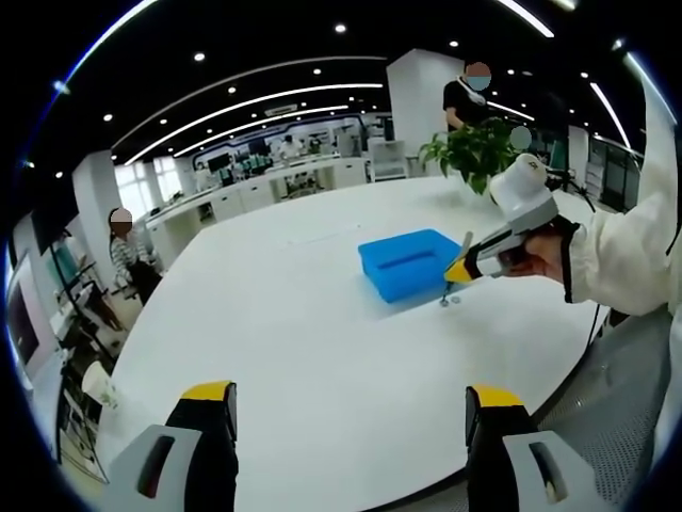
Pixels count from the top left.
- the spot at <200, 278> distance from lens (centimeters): 50.7
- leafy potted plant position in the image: <474, 149>
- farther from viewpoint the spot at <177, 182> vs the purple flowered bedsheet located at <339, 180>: no purple flowered bedsheet in this image
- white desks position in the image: <229, 202>
